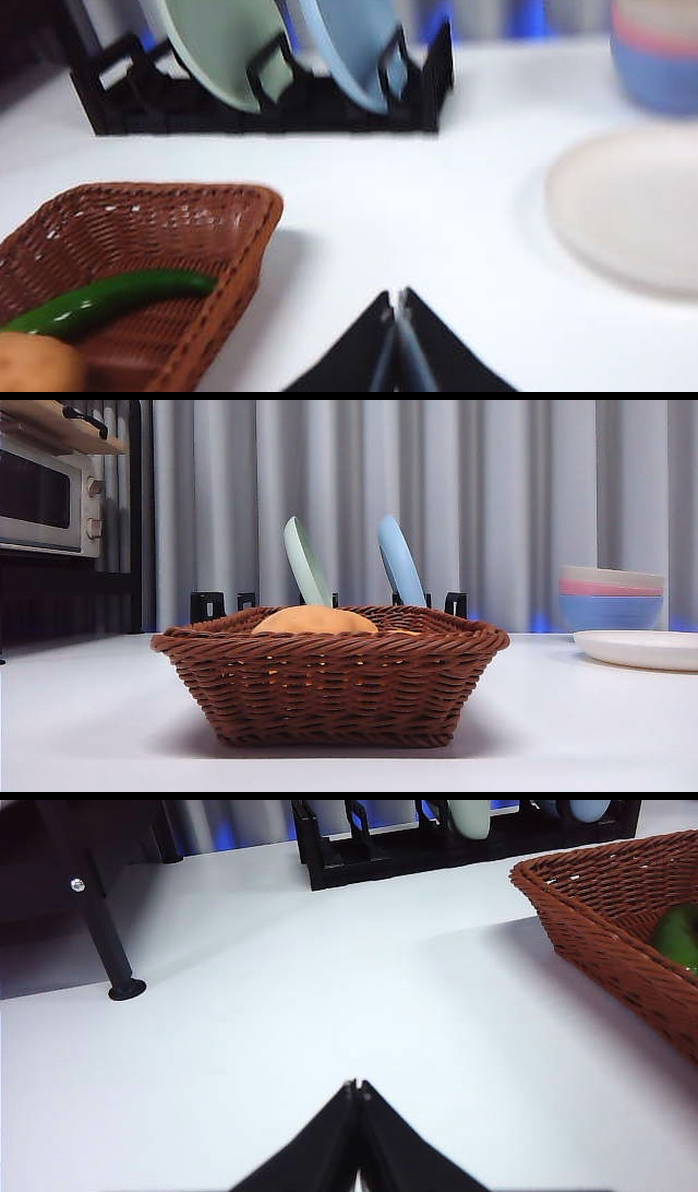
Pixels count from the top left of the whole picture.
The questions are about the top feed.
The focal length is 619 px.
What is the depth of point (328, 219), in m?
0.538
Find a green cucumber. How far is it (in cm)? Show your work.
Location: (101, 300)
Edges: (96, 281), (109, 321)
Span in pixels = √((109 − 96)² + (321 − 281)²) = 42 px
True span ≈ 2.9 cm
Distance from the camera = focal length × true span / span in pixels = 619 × 2.9 / 42 = 42.7 cm
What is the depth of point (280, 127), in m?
0.671
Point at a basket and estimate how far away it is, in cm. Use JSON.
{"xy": [207, 220], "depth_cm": 47.8}
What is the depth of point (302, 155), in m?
0.636
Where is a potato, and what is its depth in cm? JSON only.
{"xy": [9, 384], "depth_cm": 32.7}
